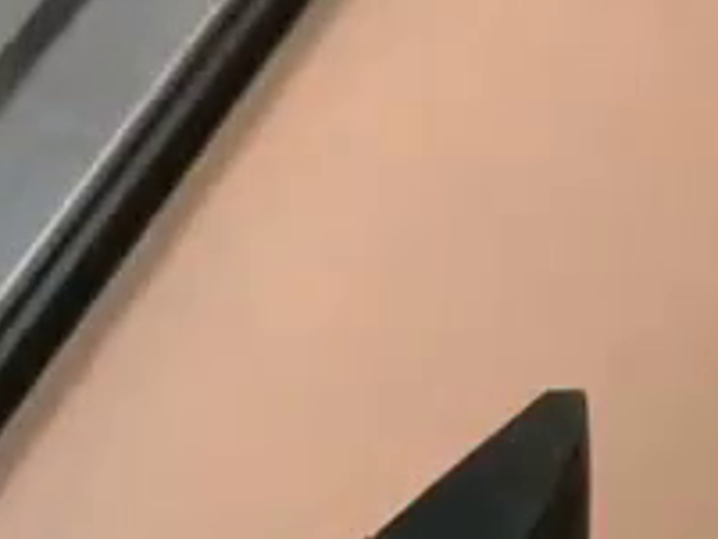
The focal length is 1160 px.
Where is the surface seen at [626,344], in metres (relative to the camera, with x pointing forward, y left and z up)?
(0.368, -0.087, -0.024)

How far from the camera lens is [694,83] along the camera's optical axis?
40.0 centimetres

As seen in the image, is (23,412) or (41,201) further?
(41,201)

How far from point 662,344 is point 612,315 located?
0.066 ft

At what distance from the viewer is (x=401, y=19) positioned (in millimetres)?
466

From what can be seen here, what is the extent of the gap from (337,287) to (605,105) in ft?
0.380

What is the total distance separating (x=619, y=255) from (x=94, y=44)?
1.627 metres

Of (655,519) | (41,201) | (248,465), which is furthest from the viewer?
(41,201)

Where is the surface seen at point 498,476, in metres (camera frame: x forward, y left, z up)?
(0.085, -0.010, -0.015)

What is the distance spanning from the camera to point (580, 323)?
0.378 m

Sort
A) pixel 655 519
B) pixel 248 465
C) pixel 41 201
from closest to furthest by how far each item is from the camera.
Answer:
1. pixel 655 519
2. pixel 248 465
3. pixel 41 201

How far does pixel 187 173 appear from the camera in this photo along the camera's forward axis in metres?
0.473

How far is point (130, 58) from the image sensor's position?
1854 millimetres

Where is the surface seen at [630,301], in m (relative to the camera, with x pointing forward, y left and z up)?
(0.374, -0.090, -0.011)

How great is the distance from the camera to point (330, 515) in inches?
15.09

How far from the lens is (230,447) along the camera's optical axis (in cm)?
41.0

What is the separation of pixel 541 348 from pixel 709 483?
73mm

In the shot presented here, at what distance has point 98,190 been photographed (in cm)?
47.0

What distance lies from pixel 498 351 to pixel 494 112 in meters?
0.096

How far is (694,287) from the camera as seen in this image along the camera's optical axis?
36.7 cm

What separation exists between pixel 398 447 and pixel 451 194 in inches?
3.72

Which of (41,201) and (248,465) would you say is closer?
(248,465)
